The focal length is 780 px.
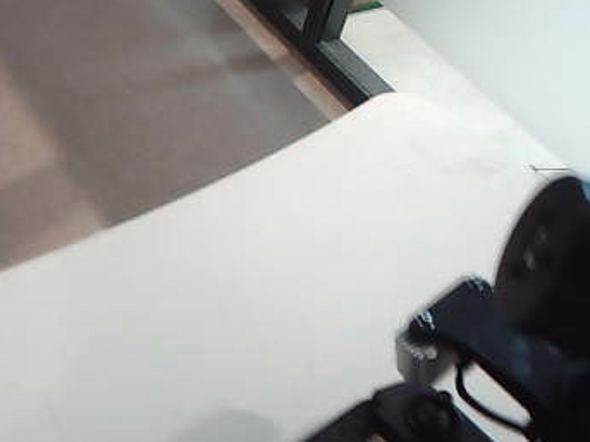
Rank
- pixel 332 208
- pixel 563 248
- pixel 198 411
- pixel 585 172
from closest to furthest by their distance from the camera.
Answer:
pixel 563 248 → pixel 198 411 → pixel 332 208 → pixel 585 172

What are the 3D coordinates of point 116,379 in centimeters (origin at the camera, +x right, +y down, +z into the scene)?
(-10.2, 9.0, 43.9)

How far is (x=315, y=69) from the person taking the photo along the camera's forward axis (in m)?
2.012

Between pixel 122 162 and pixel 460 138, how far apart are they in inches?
42.70

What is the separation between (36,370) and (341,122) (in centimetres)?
32.6

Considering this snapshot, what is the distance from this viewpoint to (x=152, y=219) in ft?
1.721

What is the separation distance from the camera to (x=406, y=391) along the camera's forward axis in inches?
17.40

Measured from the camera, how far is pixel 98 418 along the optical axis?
42.1 centimetres

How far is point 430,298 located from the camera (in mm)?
541

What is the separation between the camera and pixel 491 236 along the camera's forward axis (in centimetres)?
59.8

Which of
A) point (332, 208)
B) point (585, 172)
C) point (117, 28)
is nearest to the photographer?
point (332, 208)

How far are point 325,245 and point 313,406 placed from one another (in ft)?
0.420

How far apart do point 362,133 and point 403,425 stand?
0.928 feet

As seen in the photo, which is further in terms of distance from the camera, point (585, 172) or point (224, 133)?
point (224, 133)

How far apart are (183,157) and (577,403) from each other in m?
1.409

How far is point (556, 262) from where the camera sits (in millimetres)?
267

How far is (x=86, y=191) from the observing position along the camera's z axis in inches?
61.02

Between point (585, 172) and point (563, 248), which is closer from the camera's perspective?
point (563, 248)

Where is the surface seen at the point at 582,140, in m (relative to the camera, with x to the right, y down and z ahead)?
(0.520, -0.147, 1.458)

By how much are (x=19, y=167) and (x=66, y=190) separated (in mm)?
108

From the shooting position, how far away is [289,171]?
590 millimetres

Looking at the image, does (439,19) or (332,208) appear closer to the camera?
(332,208)

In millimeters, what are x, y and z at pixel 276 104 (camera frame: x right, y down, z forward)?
(-46, -283, 1885)
